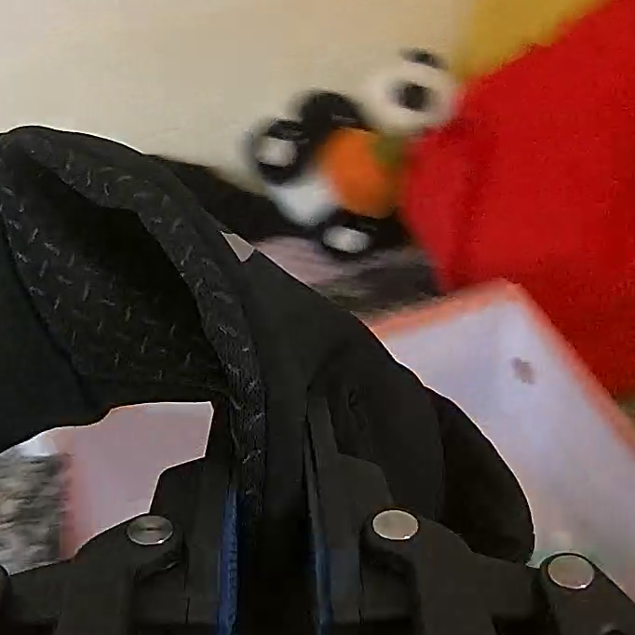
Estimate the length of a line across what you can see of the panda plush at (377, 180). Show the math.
Physical size ~ 20.6 cm
Opposite edges: (341, 94), (403, 240)
Apparent size = sqrt((403 - 341)**2 + (240 - 94)**2) = 159 px
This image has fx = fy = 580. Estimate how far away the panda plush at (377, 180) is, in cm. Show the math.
Distance = focal length * physical size / apparent size = 580 * 20.6 / 159 = 75.1 cm
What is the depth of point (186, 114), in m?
0.820
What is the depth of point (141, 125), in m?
0.808
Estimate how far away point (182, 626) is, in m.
0.065
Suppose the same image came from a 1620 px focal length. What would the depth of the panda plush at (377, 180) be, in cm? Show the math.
Distance = focal length * physical size / apparent size = 1620 * 20.6 / 159 = 209.9 cm
